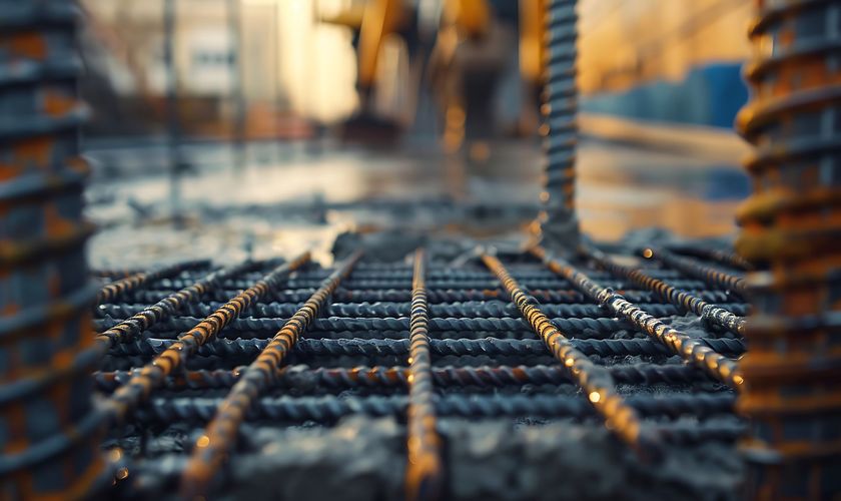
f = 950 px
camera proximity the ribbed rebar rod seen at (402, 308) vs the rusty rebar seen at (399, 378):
the rusty rebar
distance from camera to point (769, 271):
37.1 inches
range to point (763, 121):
36.8 inches
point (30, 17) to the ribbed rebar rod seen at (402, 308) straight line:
31.9 inches
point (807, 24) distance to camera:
35.7 inches
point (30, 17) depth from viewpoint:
34.6 inches
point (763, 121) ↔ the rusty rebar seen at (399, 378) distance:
21.4 inches
